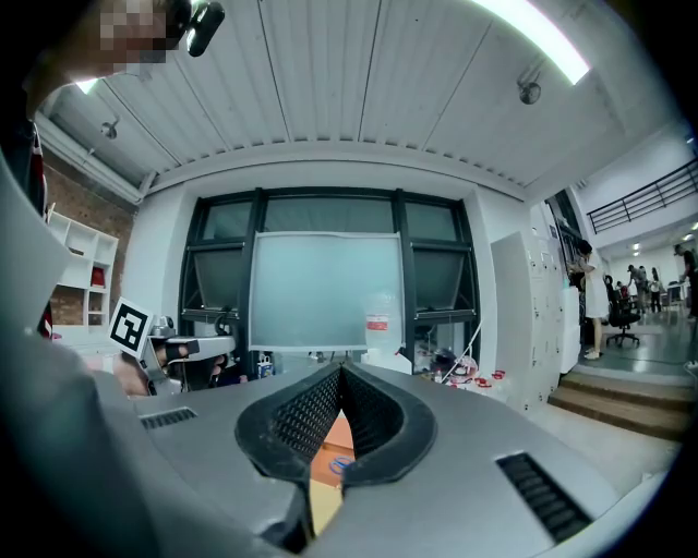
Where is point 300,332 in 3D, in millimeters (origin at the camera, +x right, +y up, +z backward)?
(-453, -528, -1592)

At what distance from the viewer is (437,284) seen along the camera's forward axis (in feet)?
6.131

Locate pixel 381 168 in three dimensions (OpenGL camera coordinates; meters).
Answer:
(0.367, 1.159, -1.492)

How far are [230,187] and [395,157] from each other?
74.84 inches

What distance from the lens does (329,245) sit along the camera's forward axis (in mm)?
1720

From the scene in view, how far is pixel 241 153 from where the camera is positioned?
1346 millimetres

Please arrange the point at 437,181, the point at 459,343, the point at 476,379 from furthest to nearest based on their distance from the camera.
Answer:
the point at 459,343 → the point at 437,181 → the point at 476,379

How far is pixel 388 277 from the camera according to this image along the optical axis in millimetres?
1722

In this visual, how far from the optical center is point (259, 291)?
1610mm

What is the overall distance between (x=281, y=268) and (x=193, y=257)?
1206 mm

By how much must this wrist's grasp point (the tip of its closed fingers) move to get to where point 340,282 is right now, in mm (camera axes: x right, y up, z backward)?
(-41, 30, -1574)

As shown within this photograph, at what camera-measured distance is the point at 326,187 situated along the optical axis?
1764mm

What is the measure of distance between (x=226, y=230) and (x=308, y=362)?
1864 mm

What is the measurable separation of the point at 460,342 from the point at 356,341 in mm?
1428

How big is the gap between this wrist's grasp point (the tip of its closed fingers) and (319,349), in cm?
162.9

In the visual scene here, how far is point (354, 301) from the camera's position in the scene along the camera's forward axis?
1.669 meters

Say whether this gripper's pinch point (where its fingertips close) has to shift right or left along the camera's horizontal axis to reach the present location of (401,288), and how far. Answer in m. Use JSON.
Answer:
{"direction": "right", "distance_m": 0.601}

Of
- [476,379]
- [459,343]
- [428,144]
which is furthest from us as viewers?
[459,343]

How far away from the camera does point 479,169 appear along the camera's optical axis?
1521 millimetres

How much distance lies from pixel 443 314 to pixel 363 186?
1.691m

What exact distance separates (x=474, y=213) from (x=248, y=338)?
2.941 meters

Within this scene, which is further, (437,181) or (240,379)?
(437,181)

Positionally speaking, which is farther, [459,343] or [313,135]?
[459,343]

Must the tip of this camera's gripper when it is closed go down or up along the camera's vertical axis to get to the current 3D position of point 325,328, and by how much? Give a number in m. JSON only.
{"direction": "down", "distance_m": 0.430}

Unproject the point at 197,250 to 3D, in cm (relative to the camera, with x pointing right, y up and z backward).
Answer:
(-173.5, 36.0, -154.7)

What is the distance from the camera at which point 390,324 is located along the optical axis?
1056mm

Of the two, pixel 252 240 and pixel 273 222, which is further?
pixel 273 222
